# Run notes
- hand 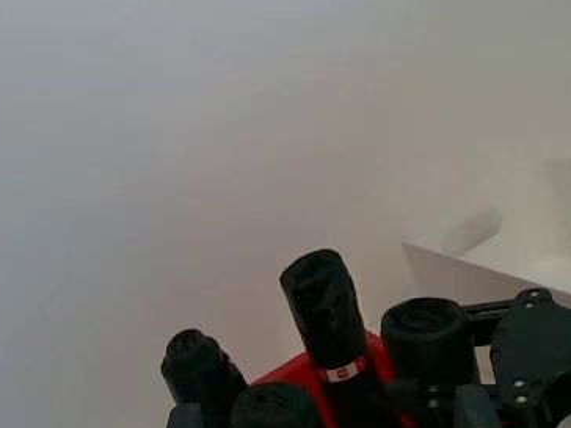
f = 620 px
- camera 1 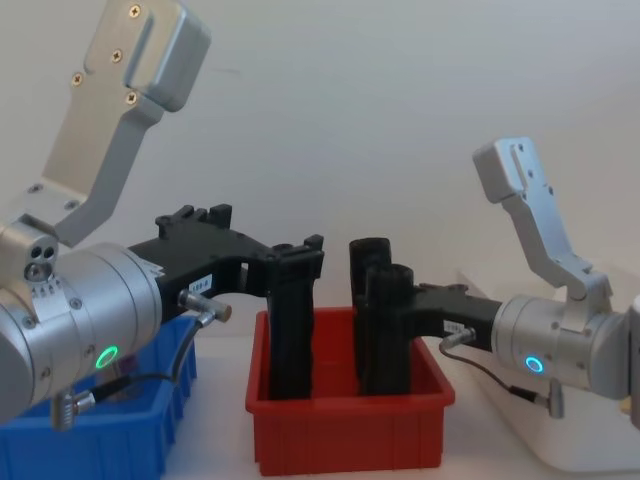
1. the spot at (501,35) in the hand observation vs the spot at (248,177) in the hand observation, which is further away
The spot at (501,35) in the hand observation.
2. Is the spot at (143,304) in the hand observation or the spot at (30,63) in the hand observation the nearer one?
The spot at (30,63) in the hand observation.
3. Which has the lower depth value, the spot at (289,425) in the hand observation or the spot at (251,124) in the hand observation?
The spot at (289,425) in the hand observation.
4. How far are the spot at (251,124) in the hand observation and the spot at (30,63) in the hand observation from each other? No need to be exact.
0.18 meters.
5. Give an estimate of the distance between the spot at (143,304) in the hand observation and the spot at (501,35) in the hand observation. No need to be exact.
0.45 meters.
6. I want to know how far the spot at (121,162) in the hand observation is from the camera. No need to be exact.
0.49 meters.
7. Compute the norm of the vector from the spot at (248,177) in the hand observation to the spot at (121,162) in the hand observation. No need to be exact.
0.11 meters.
